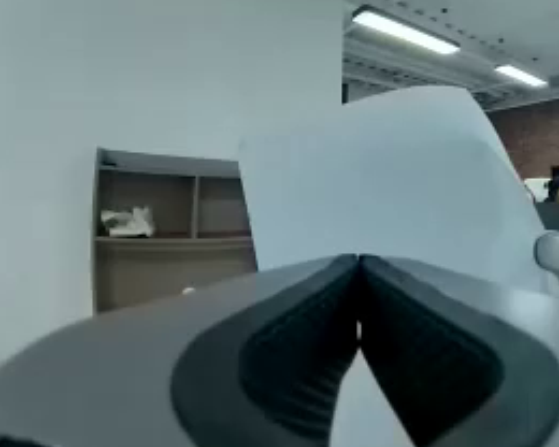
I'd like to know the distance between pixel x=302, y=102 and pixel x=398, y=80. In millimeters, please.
around 3217 millimeters

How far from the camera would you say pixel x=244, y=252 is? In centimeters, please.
around 134.7 centimeters

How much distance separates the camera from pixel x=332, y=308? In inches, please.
around 4.1 inches

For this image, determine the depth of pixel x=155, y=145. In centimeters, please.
around 116.9 centimeters

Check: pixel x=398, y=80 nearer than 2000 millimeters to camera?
no

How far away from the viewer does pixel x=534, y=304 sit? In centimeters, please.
around 6.7 centimeters

